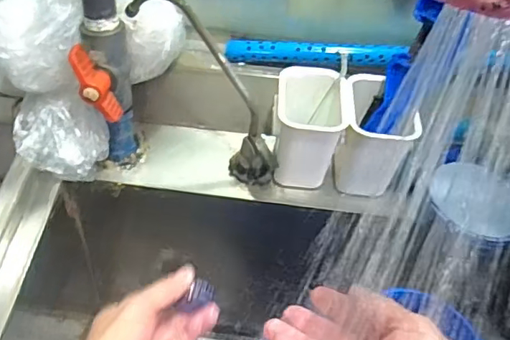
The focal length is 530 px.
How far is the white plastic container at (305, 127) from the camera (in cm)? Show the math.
Edge pixels: (311, 67), (309, 189)
Actual span ≈ 13.1 cm
Span in pixels = √((311 − 309)² + (189 − 67)²) = 122 px
Depth = focal length × actual span ÷ span in pixels = 530 × 13.1 ÷ 122 = 56.9 cm
